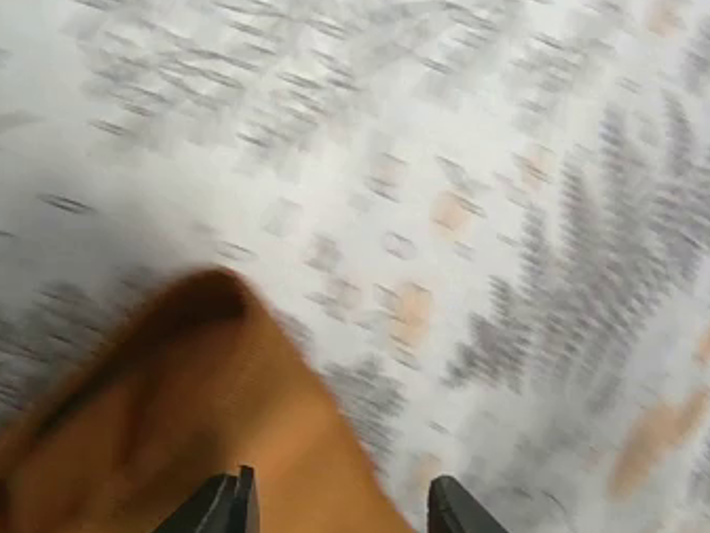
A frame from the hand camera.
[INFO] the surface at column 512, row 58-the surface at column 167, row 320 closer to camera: the surface at column 167, row 320
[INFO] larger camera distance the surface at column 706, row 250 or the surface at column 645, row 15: the surface at column 706, row 250
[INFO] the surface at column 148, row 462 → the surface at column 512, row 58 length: 12 cm
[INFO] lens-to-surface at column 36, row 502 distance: 15 cm
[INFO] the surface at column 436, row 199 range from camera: 21 cm
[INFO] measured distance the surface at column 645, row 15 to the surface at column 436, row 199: 8 cm
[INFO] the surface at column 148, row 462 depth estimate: 15 cm
